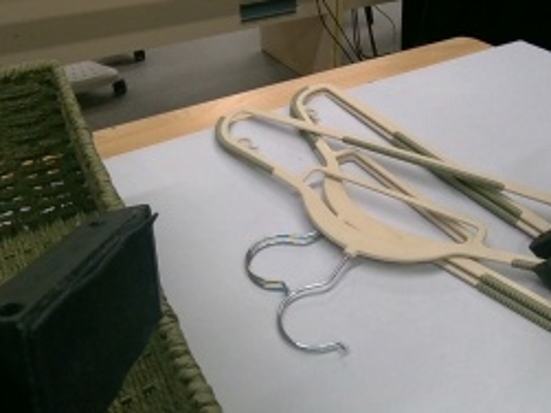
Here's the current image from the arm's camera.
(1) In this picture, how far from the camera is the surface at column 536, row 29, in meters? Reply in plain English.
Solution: From the lens, the surface at column 536, row 29 is about 1.171 meters away.
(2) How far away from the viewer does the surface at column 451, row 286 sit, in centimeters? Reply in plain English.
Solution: The distance from the camera to the surface at column 451, row 286 is 31.4 centimeters.
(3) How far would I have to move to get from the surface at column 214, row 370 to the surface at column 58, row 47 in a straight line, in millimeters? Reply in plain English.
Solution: distance from the surface at column 214, row 370 to the surface at column 58, row 47 is roughly 1333 millimeters
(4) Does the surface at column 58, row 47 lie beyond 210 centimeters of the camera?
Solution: Nope
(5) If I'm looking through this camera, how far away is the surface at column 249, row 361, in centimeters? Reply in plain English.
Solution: In this image, the depth of the surface at column 249, row 361 is roughly 28.1 centimeters.
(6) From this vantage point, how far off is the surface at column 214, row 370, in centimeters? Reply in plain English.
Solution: The distance from the camera to the surface at column 214, row 370 is 27.8 centimeters.
